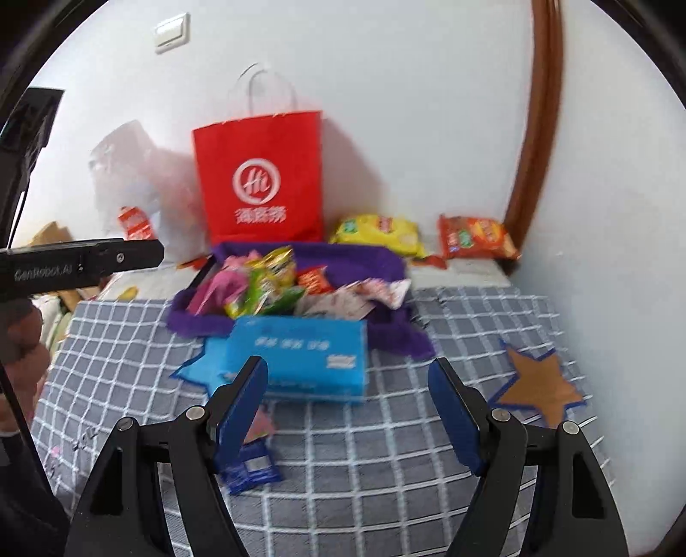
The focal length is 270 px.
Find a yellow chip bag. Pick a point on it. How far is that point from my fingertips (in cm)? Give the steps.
Where the fingertips would meet: at (350, 364), depth ≈ 12.9 cm
Yellow chip bag: at (398, 235), depth ≈ 51.8 cm
Ahead = object depth - fingertip depth = 51.8 - 12.9 = 38.9 cm
Right of the fingertips ≈ 10.0 cm
Down from the fingertips ≈ -15.1 cm
Total distance = √(ahead² + right² + down²) = √(38.9² + 10.0² + (-15.1)²) = 42.9 cm
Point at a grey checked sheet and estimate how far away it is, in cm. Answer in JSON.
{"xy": [375, 482], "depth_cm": 20.7}
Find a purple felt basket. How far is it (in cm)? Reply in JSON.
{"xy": [391, 331], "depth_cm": 32.4}
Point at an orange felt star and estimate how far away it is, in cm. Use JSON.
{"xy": [539, 387], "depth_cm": 27.7}
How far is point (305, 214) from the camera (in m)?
0.458
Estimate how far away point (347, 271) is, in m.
0.467
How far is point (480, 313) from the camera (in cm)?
39.5
